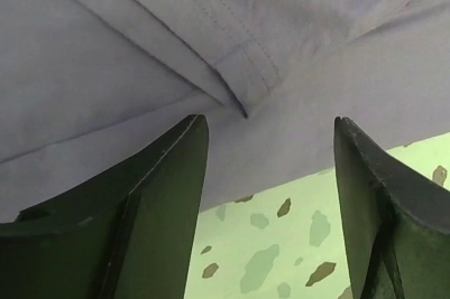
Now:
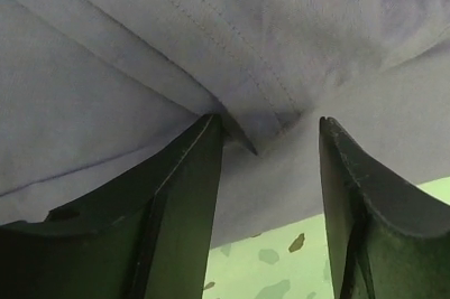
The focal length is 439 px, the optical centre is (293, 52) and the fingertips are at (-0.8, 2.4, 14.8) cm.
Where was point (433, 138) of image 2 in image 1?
[398, 105]
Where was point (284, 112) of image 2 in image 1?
[269, 77]
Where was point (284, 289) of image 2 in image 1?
[274, 254]
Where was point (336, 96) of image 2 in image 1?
[312, 64]
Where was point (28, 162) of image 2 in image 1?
[48, 124]
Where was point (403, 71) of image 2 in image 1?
[367, 41]
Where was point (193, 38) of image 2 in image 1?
[191, 12]
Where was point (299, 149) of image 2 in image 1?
[283, 113]
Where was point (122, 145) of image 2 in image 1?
[130, 109]
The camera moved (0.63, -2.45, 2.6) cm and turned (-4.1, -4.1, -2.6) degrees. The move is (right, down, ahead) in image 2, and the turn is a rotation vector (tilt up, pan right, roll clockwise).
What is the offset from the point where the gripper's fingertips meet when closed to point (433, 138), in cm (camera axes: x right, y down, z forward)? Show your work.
Same point in image 1: (398, 105)
Lens distortion: small
Corrected for the turn = (398, 105) rotated by (4.1, 4.1, 2.6) degrees = (429, 80)
Disparity in y = 80 - 138 = -58 px
Pixels from centre = 80 - 52 = 28 px
Depth = (focal length * move down - pixels from centre * move ahead) / disparity = (439 * (-2.45) - 28 * 2.6) / (-58) = (-1075.55 - 72.8) / (-58) = -1148.35 / (-58) = 19.8 cm
Right of the camera = (x - centre x) * depth / focal length = (433 - 293) * 19.8 / 439 = 6.3 cm
Down from the camera = (y - centre y) * depth / focal length = (138 - 52) * 19.8 / 439 = 3.9 cm
From the fingertips = (right, down, depth) - fingertips = (6.3, 3.9, 19.8) - (-0.8, 2.4, 14.8) = (7.1, 1.5, 5.0) cm
Is that point where the fingertips would close? no
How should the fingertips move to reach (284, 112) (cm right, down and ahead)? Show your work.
Same point in image 1: (269, 77)
Lens distortion: small
Corrected for the turn = (269, 77) rotated by (4.1, 4.1, 2.6) degrees = (300, 45)
Disparity in y = 45 - 112 = -67 px
Pixels from centre = 45 - 52 = -7 px
Depth = (focal length * move down - pixels from centre * move ahead) / disparity = (439 * (-2.45) - (-7) * 2.6) / (-67) = (-1075.55 - (-18.2)) / (-67) = -1057.35 / (-67) = 15.8 cm
Right of the camera = (x - centre x) * depth / focal length = (284 - 293) * 15.8 / 439 = -0.3 cm
Down from the camera = (y - centre y) * depth / focal length = (112 - 52) * 15.8 / 439 = 2.2 cm
From the fingertips = (right, down, depth) - fingertips = (-0.3, 2.2, 15.8) - (-0.8, 2.4, 14.8) = (0.5, -0.2, 1.0) cm
Is that point where the fingertips would close? maybe
